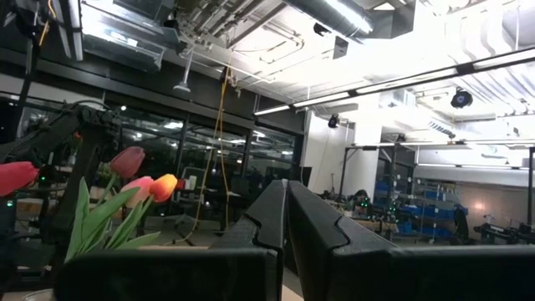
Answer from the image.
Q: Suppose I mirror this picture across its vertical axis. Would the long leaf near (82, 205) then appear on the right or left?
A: right
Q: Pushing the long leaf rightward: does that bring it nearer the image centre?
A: yes
